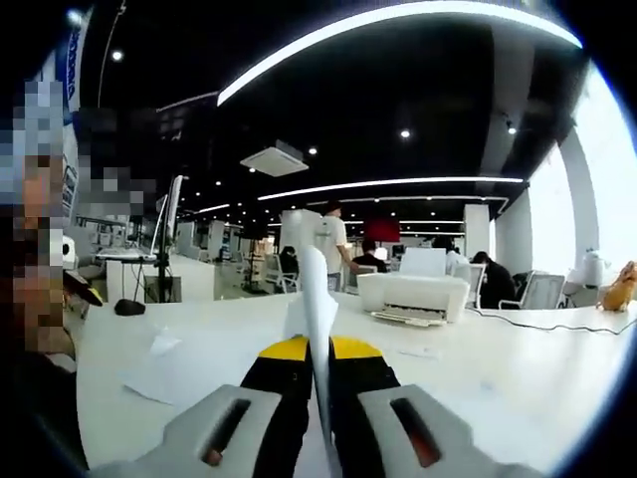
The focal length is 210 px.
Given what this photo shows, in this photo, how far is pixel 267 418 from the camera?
4.5 cm

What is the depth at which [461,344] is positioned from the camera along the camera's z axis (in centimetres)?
39.5

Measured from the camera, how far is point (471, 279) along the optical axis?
61.17 inches

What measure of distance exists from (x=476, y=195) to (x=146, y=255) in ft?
18.968

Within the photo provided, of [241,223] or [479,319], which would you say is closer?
[479,319]

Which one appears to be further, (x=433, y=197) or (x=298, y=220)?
(x=298, y=220)

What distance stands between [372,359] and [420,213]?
5917 mm

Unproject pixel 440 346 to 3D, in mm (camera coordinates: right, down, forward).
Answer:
(297, 254, 404)

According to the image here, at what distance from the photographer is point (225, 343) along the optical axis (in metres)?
0.377

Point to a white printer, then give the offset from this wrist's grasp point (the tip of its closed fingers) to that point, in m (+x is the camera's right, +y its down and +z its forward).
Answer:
(412, 295), offset (0.322, 0.134, 0.553)

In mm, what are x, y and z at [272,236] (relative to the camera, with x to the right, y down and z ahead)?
(-1285, -156, 5648)

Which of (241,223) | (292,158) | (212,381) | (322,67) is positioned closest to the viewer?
(212,381)

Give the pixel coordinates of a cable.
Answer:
(528, 326)

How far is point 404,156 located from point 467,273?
100.43 inches

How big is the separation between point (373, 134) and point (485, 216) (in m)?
3.730

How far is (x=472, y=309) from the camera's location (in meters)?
0.714

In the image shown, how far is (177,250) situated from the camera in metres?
3.306

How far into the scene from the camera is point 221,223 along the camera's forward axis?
5.249m

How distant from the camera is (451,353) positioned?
357 mm
